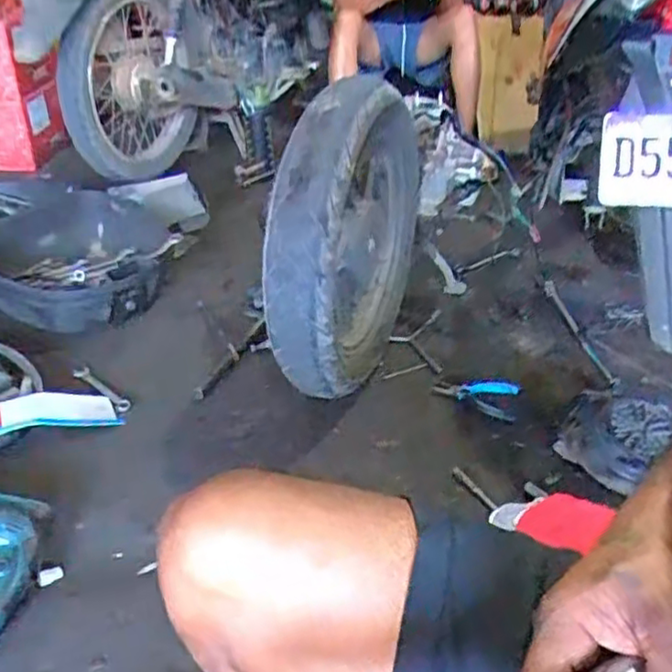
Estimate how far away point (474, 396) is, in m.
1.164
